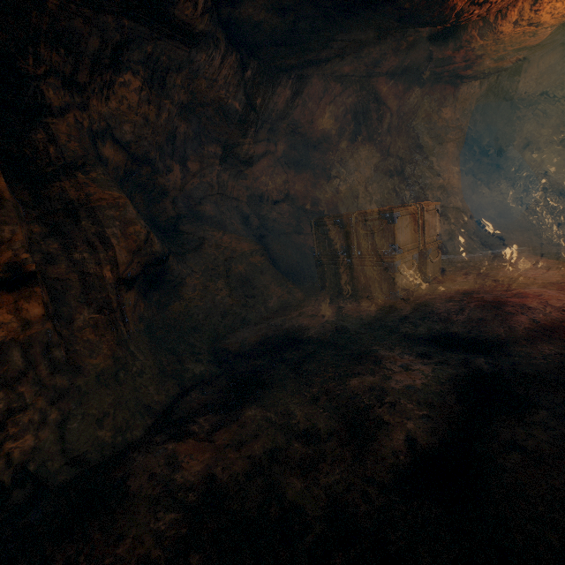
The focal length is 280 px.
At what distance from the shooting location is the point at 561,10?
193 inches

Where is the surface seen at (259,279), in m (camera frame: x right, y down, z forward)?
(-0.48, -0.07, 6.05)

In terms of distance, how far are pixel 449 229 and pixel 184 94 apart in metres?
8.58

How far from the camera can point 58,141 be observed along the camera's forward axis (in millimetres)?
3340

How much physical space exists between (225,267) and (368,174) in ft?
20.9

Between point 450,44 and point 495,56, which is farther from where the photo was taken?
point 495,56

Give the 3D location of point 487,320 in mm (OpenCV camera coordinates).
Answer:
(2791, 510, 3842)

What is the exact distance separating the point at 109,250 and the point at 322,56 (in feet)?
20.3

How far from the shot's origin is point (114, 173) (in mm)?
4727

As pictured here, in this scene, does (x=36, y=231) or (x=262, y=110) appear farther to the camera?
(x=262, y=110)

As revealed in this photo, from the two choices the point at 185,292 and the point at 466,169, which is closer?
the point at 185,292

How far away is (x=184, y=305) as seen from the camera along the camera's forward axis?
16.1 ft

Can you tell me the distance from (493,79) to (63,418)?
11.9m

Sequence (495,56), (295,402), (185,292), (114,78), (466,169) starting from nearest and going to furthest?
(295,402) → (114,78) → (185,292) → (495,56) → (466,169)

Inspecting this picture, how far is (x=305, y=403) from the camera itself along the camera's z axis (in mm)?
2756

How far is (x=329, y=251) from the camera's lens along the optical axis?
21.1ft

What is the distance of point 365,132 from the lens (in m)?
8.84

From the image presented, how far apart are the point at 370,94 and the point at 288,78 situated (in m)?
2.74

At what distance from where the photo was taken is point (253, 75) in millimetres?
5805

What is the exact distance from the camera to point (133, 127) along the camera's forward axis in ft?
14.8

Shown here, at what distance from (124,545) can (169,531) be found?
0.26 metres

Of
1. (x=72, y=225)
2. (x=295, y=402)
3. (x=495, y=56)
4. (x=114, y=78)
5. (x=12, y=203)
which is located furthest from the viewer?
(x=495, y=56)

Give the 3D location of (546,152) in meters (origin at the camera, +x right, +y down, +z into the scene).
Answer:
(10.84, -5.34, 11.58)
